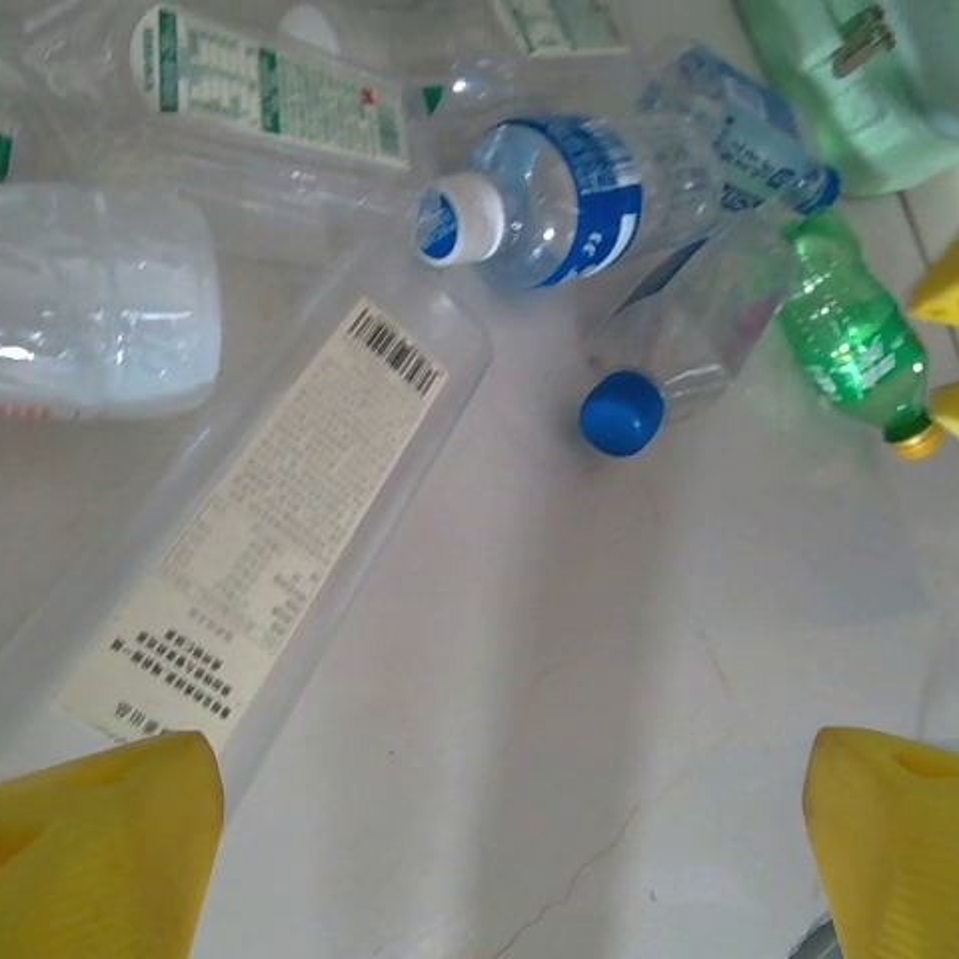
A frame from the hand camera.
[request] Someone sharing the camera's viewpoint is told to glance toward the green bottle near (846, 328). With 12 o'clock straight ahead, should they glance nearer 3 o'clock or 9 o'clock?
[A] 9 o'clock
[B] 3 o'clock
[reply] [B]
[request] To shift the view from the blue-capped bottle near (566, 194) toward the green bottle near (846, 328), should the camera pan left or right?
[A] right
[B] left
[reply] [A]
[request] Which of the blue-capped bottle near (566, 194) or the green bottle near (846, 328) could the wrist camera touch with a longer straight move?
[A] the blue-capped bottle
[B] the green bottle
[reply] [B]
